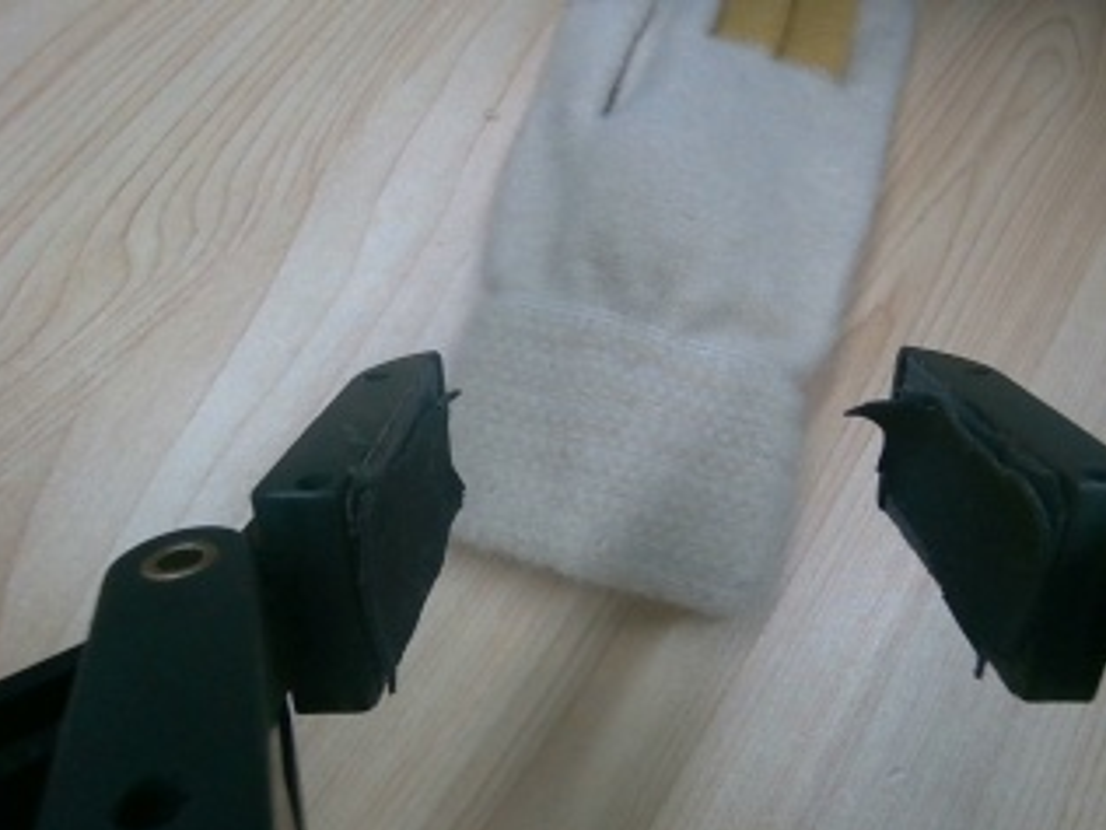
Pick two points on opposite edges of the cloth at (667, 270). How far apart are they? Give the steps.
True size ≈ 8.2 cm
Edge pixels: (493, 226), (839, 315)
Size in the image = √((839 - 493)² + (315 - 226)²) = 357 px
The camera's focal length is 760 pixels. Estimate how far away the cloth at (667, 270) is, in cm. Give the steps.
Distance from the camera = focal length · true size / size in the image = 760 · 8.2 / 357 = 17.5 cm
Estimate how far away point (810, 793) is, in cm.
15.0
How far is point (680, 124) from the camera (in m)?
0.176
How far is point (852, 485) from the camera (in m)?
0.172
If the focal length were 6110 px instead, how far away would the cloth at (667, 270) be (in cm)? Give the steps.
Distance from the camera = focal length · true size / size in the image = 6110 · 8.2 / 357 = 140.3 cm
